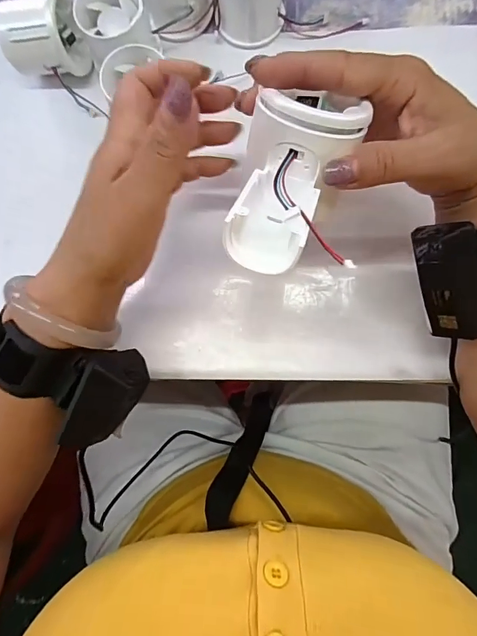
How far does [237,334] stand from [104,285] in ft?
0.391

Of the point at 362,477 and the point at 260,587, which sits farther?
the point at 362,477

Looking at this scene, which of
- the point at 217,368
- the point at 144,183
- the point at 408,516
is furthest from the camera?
the point at 408,516

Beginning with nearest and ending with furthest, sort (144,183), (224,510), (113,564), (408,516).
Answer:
(144,183) < (113,564) < (224,510) < (408,516)

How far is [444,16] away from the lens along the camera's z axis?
315mm

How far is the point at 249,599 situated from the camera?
0.682 feet

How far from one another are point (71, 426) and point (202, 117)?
208mm

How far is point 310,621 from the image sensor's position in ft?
0.652

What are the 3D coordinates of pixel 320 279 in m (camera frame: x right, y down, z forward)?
(0.065, -0.031, 0.313)

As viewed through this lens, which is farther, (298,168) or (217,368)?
(217,368)

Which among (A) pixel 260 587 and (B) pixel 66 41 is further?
(B) pixel 66 41

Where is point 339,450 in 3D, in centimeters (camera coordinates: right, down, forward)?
(10.6, 13.7, 42.2)

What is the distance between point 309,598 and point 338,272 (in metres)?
0.210

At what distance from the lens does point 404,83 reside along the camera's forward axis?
0.188 metres

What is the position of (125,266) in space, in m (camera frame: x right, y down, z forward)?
(-0.060, -0.028, 0.211)

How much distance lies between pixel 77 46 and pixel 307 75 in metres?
0.244

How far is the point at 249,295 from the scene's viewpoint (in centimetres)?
31.2

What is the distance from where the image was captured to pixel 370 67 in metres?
0.183

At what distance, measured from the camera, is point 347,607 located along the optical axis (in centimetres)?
20.2

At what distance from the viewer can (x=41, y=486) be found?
32.0cm

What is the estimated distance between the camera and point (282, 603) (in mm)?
204

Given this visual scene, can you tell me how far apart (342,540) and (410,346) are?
0.142m
